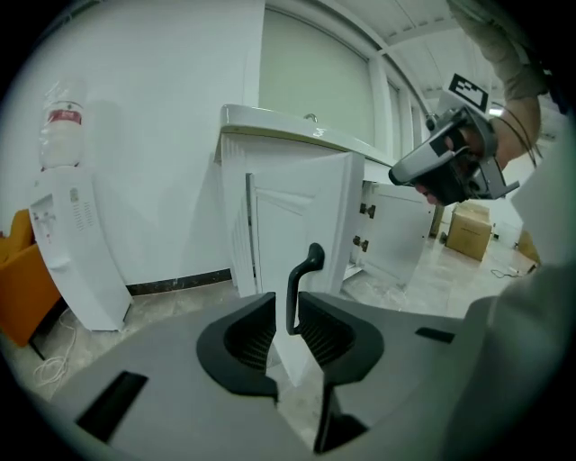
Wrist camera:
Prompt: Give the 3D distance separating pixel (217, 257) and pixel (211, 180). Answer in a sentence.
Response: A straight line from pixel (217, 257) to pixel (211, 180) would be 46.6cm long.

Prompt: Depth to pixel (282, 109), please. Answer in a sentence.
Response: Pixel (282, 109) is at a depth of 81.7cm.

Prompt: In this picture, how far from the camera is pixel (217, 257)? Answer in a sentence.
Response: In camera coordinates, pixel (217, 257) has a depth of 80.1cm.

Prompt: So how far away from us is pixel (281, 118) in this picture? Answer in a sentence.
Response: Pixel (281, 118) is at a depth of 25.6cm.

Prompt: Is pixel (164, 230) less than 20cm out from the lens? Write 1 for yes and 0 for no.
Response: 0

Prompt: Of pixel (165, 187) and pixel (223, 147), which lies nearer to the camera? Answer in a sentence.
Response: Looking at pixel (165, 187) and pixel (223, 147), what sits nearer the lens is pixel (223, 147).

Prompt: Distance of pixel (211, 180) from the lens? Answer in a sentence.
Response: From where the picture was taken, pixel (211, 180) is about 65.6cm away.

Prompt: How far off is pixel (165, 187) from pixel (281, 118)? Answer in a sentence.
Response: A straight line from pixel (281, 118) to pixel (165, 187) would be 68.9cm long.

